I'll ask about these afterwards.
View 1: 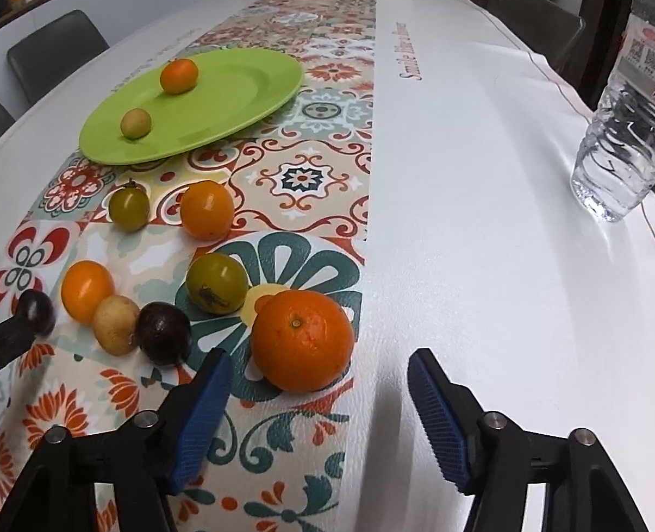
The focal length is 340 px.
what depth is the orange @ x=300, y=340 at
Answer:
about 11.4 centimetres
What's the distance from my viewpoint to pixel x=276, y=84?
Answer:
about 26.3 centimetres
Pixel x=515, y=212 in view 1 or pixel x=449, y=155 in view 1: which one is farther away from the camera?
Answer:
pixel x=449, y=155 in view 1
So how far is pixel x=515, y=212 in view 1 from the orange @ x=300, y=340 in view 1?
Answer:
about 16.5 centimetres
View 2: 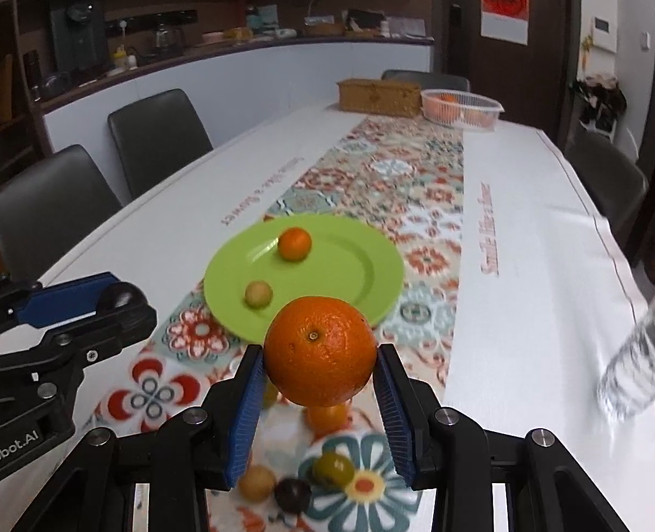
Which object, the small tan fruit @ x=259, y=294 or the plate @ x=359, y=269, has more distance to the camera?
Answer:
the plate
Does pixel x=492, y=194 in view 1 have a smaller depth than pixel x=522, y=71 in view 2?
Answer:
yes
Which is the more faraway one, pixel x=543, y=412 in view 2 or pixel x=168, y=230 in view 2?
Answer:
pixel x=168, y=230 in view 2
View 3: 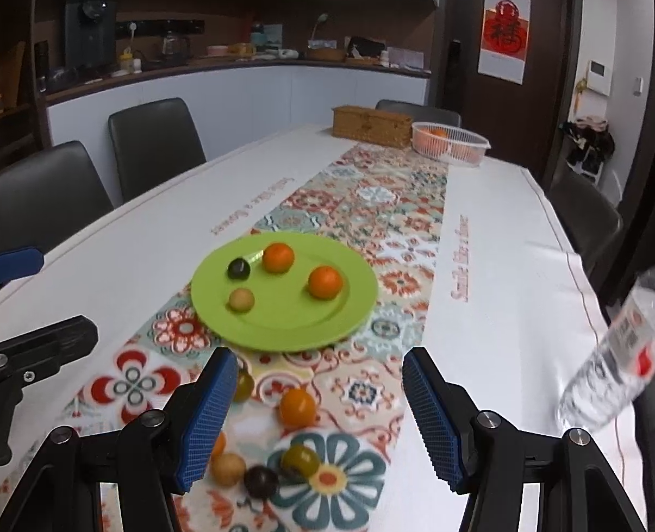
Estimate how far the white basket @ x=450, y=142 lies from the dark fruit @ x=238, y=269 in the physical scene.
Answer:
about 75.3 centimetres
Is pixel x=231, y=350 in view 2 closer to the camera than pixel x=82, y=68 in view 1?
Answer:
yes
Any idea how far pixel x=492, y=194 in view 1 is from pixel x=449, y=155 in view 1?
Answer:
about 4.6 centimetres
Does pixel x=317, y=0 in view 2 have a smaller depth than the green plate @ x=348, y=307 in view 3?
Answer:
no
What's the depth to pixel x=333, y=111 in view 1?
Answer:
about 25.7 centimetres
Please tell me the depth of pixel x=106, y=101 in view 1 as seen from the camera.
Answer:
about 26.9 centimetres
